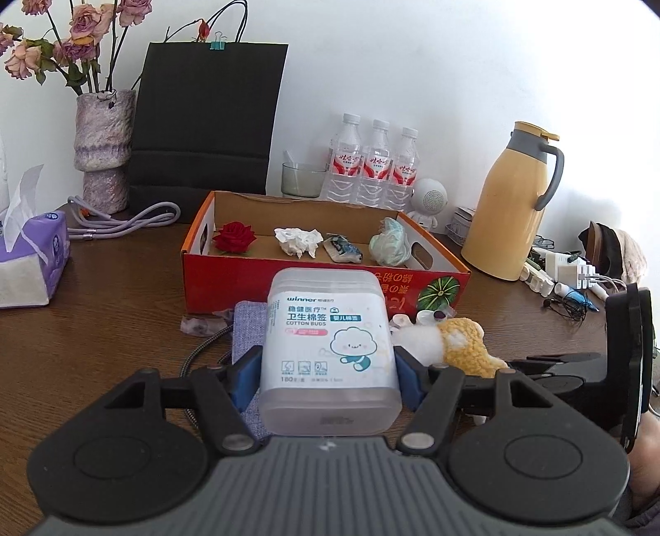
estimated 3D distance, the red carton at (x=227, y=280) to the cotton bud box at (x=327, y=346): 18.8 cm.
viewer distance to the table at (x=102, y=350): 22.4 cm.
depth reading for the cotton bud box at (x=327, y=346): 12.9 cm.
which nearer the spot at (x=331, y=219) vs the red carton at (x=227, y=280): The red carton at (x=227, y=280).
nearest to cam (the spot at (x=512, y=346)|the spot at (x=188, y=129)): The spot at (x=512, y=346).
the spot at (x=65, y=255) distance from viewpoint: 31.1 cm.
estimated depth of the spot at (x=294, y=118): 55.7 cm.
